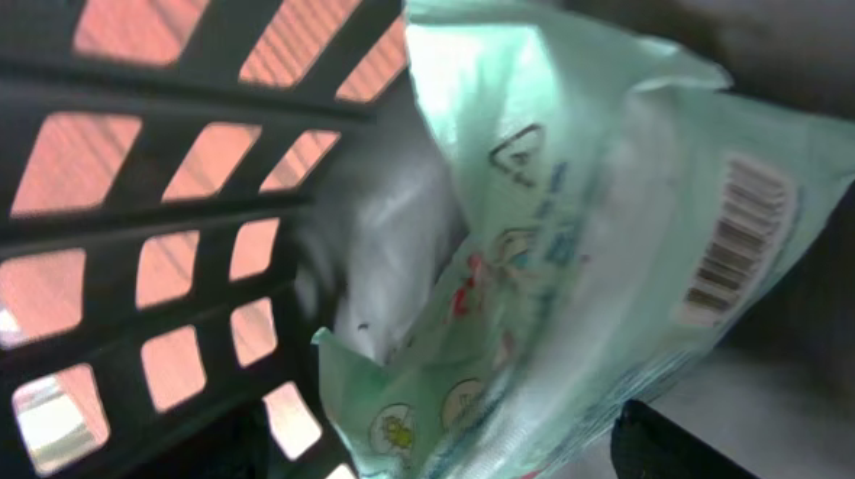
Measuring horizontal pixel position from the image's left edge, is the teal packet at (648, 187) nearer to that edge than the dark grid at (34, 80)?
No
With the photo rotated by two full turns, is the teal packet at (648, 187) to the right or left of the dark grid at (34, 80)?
Right
